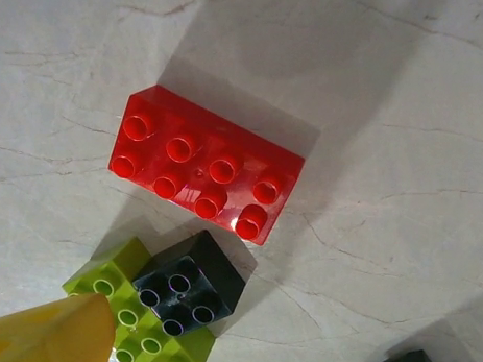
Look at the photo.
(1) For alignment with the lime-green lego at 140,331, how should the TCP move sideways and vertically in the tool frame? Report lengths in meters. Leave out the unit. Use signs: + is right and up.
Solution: (-0.068, -0.069)
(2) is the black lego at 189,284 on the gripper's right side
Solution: No
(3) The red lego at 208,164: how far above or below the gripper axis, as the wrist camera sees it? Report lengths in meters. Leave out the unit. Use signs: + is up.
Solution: +0.008
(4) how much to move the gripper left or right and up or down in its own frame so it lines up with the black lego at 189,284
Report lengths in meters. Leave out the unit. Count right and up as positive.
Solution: (-0.042, -0.039)
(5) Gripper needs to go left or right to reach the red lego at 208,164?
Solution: left
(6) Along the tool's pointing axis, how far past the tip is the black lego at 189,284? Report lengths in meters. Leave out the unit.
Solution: 0.050
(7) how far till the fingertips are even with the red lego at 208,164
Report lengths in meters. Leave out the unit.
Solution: 0.059
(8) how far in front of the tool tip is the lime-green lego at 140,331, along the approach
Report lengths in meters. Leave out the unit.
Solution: 0.055
